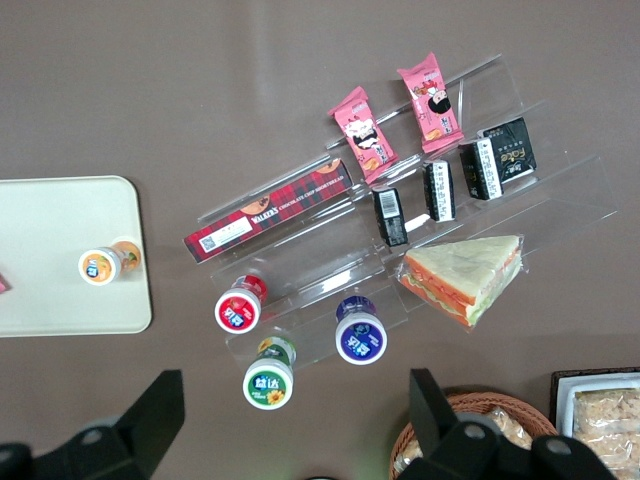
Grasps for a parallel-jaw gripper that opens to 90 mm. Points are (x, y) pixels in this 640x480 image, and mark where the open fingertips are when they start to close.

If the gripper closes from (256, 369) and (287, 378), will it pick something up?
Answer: No

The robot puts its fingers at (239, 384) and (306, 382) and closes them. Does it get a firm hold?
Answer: Yes

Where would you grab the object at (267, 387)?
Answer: [[241, 364], [302, 382]]

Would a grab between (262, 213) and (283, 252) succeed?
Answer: No

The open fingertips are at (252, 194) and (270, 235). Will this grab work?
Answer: Yes

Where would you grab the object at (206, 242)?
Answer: [[259, 190], [280, 230]]

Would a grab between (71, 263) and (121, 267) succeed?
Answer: No

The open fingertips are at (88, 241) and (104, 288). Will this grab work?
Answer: Yes

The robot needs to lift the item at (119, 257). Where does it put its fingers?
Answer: [[98, 240], [120, 284]]

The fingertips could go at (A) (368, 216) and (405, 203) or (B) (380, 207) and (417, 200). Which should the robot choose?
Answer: A

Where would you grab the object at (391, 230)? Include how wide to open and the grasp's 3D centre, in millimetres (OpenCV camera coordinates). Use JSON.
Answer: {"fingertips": [[368, 218], [407, 209]], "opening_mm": 52, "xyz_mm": [83, -34, 504]}

